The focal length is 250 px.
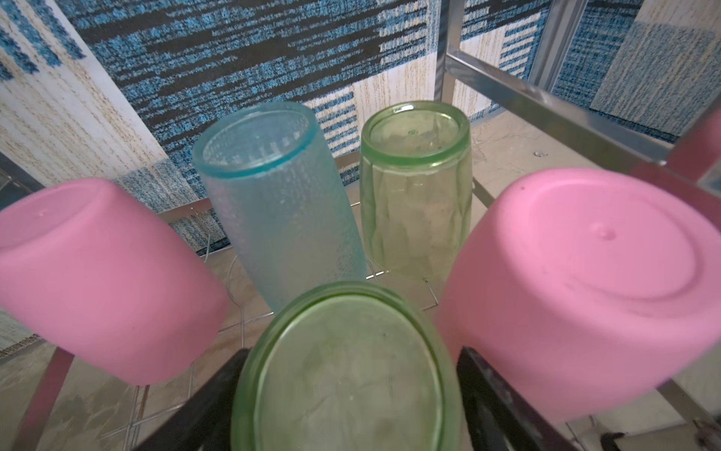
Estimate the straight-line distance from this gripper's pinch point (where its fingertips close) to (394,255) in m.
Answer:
0.087

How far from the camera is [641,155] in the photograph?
96mm

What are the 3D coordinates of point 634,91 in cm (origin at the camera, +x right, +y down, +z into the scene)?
(39.9, -17.7, 36.4)

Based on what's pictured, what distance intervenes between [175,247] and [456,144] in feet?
0.554

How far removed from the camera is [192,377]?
215 millimetres

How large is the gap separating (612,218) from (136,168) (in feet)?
1.099

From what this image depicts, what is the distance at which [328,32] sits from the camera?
260mm

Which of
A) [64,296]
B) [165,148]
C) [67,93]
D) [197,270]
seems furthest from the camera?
[165,148]

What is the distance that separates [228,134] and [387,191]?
3.33 inches

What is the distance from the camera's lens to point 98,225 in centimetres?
11.5

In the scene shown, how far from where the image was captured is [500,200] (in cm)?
8.9

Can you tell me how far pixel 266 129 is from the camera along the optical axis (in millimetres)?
117

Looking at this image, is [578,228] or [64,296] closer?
[578,228]

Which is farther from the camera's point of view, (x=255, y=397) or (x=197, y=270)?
(x=197, y=270)

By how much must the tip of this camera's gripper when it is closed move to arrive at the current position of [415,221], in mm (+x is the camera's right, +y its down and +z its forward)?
(36, -51, 57)

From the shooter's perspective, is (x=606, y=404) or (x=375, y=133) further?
(x=375, y=133)

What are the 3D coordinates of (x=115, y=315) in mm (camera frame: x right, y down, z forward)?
(-121, 43, 127)

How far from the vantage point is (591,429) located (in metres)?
0.161

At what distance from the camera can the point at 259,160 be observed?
0.104 m

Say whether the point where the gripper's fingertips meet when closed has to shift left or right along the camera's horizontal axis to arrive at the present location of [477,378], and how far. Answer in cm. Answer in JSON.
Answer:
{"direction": "right", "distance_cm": 4.0}

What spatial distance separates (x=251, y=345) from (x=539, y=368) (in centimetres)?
21.7

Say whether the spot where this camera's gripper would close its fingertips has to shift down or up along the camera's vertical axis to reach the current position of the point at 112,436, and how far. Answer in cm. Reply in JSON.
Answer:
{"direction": "down", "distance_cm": 10.3}

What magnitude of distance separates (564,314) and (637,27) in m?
0.494

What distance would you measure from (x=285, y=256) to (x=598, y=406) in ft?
0.424

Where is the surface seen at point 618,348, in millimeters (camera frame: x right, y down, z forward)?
(64, 29, 62)

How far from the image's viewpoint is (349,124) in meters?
0.330

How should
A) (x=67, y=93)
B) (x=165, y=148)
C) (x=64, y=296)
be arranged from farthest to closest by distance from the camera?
(x=165, y=148) > (x=67, y=93) > (x=64, y=296)
